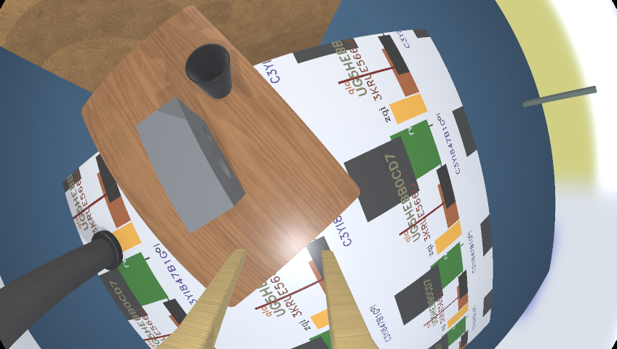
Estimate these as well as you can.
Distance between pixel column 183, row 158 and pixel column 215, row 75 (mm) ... 218
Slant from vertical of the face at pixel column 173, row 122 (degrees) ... 90
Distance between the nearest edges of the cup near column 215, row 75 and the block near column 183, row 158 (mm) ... 37
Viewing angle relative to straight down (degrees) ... 11
